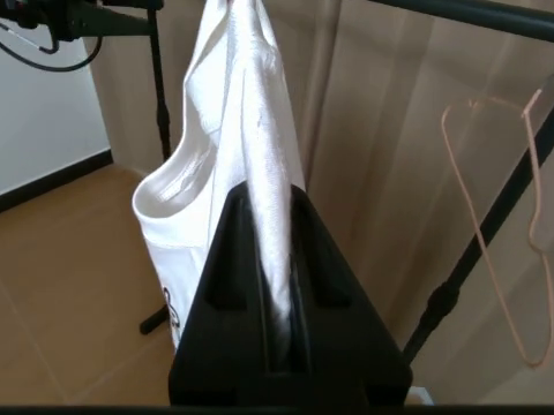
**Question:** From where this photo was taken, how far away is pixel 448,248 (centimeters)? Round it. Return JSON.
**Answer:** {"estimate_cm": 91}

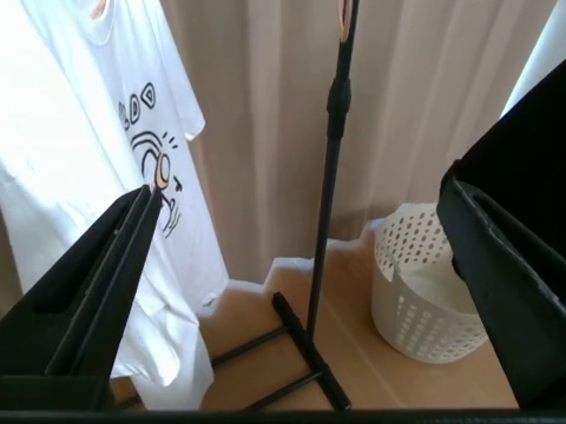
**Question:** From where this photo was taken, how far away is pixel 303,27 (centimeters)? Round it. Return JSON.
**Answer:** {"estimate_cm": 85}

